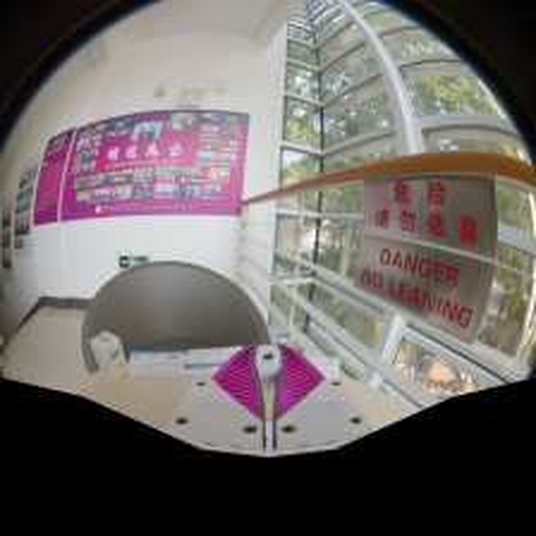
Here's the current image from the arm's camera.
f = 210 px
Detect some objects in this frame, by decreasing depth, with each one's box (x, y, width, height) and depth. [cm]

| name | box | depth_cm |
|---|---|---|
| green exit sign | [120, 256, 28, 12] | 178.5 |
| purple poster | [62, 110, 187, 110] | 169.0 |
| gray chair | [81, 261, 189, 112] | 88.0 |
| white medicine box | [91, 333, 38, 50] | 22.9 |

